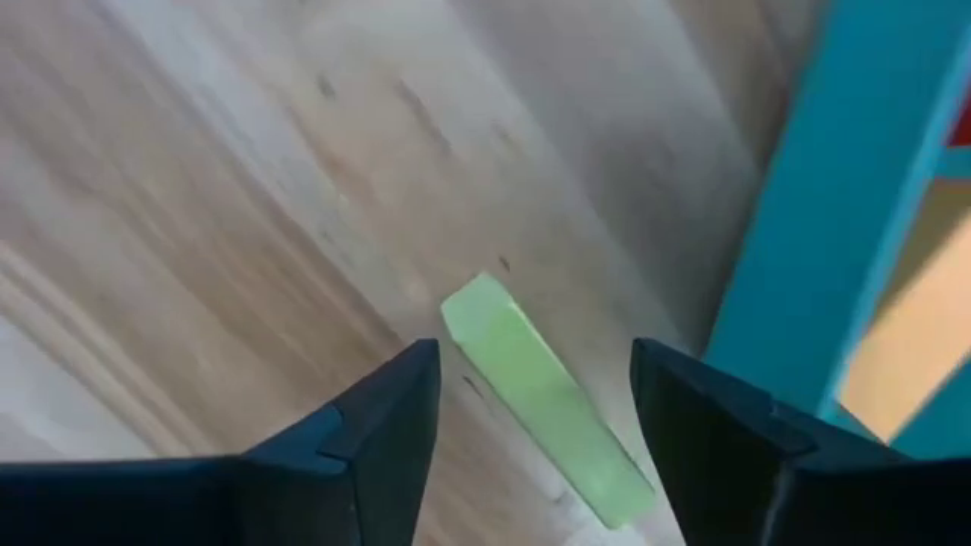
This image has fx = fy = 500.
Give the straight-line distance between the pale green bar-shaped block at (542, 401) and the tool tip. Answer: Close to 0.9 cm.
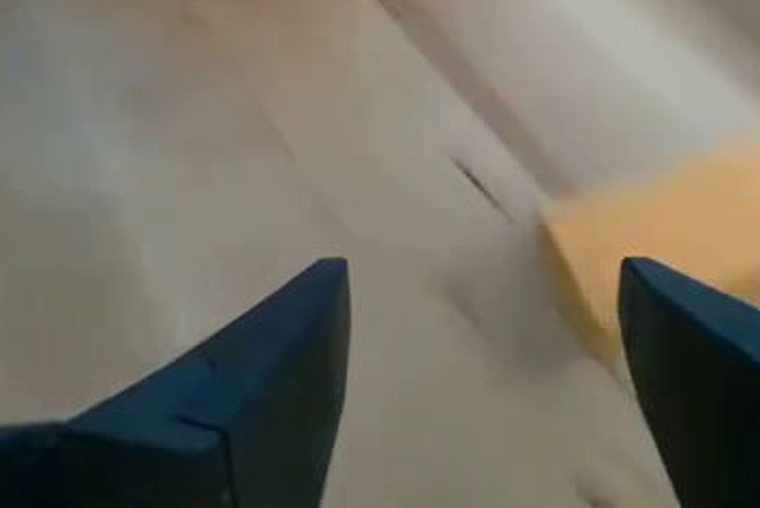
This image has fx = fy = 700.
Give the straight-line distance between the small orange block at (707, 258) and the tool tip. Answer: Close to 5.5 cm.
